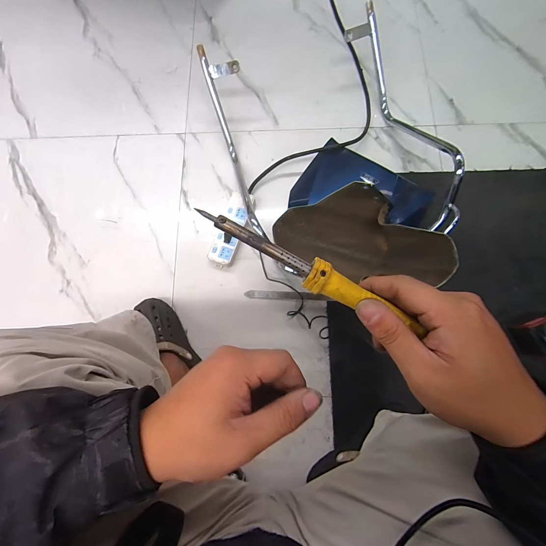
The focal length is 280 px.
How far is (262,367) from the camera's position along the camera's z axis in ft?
0.694

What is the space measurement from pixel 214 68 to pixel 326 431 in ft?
3.283

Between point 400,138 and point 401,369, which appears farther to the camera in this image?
point 400,138

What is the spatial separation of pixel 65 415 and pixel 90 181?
885 mm

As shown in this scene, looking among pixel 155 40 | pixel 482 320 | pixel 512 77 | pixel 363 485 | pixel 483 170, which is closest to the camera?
pixel 482 320

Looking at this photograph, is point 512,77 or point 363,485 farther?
point 512,77

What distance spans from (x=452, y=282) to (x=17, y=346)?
1.095m

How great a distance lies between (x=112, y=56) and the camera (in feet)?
3.190

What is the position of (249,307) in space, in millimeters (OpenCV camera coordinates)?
(-65, 94, 775)

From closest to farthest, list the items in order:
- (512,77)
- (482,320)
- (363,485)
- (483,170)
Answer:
(482,320)
(363,485)
(483,170)
(512,77)

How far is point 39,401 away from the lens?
191mm

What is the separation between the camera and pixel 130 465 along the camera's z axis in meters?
0.185

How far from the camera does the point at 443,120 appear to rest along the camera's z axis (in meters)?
0.844

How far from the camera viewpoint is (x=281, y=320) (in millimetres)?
758

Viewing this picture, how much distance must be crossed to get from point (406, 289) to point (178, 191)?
0.796 metres

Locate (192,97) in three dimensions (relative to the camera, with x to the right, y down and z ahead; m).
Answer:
(-0.264, -0.578, 0.921)

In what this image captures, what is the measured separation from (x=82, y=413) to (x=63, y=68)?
1.255m

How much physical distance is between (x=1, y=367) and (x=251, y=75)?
103.7 cm

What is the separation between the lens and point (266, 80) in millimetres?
937

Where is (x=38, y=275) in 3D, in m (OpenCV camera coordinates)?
(-0.669, 0.006, 0.799)

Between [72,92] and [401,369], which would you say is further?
[72,92]

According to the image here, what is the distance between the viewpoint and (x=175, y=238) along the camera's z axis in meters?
0.825

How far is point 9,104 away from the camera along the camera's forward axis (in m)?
0.928
